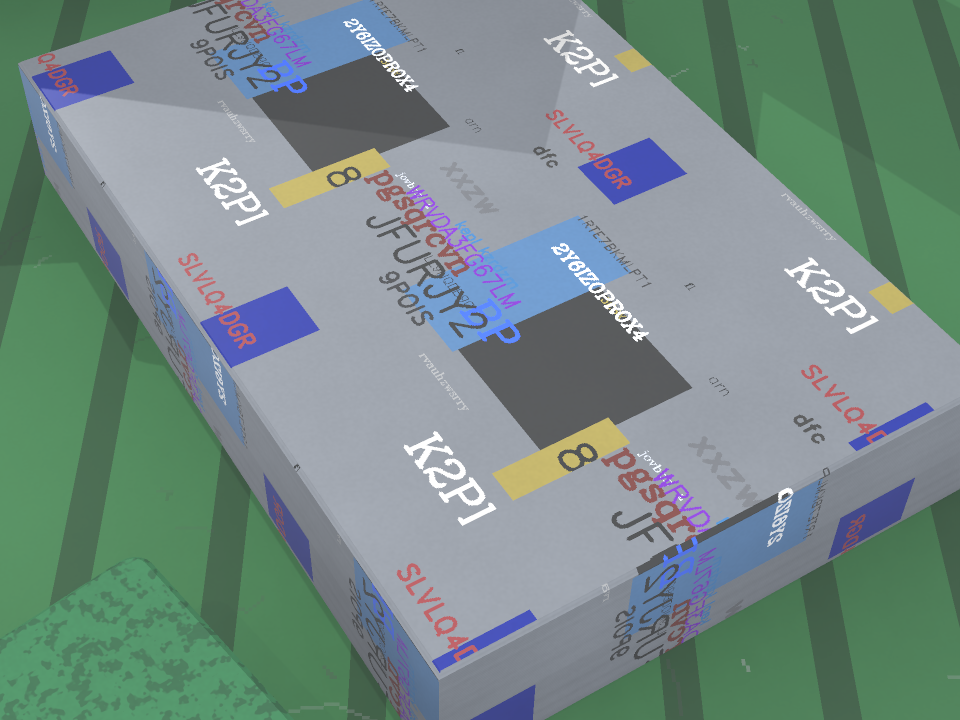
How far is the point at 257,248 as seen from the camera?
0.938 feet

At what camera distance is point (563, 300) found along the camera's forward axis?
0.28m

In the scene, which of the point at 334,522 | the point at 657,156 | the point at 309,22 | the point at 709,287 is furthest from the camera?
the point at 309,22

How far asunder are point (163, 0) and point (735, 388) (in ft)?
0.63

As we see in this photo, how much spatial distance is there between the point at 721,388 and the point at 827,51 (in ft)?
0.47

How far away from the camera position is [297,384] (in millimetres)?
265

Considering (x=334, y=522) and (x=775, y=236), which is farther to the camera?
(x=775, y=236)

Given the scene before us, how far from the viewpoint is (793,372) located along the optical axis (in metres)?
0.27

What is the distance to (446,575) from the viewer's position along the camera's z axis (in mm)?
240

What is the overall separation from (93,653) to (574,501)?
0.07 m

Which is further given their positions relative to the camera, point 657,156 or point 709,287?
point 657,156

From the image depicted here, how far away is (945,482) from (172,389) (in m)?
0.14

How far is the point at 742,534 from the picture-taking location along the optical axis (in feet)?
0.83

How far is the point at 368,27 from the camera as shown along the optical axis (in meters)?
0.33

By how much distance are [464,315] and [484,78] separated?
0.07 m

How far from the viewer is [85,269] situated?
0.33 metres

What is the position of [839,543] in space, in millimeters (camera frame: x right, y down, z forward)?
(62, 31, 276)

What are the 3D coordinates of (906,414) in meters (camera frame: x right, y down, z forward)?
(0.069, 0.009, 0.262)

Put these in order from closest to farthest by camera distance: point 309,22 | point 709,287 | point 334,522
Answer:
point 334,522 < point 709,287 < point 309,22

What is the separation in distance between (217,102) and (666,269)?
3.74 inches

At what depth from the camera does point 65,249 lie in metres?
0.33

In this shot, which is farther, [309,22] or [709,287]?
[309,22]

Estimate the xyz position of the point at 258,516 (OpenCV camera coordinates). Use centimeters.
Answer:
(-3.9, 2.8, 28.5)
